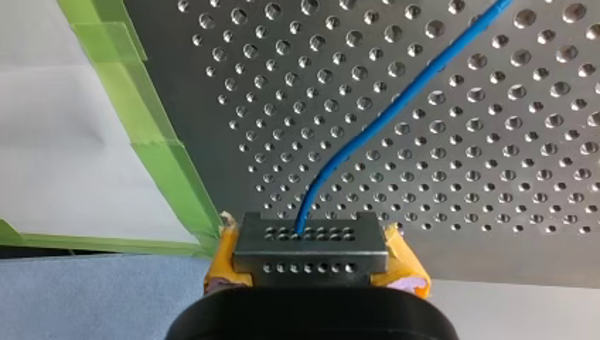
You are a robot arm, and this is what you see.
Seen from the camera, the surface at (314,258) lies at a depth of 0.101 m.
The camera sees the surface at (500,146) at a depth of 0.257 m.
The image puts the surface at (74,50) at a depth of 0.280 m.
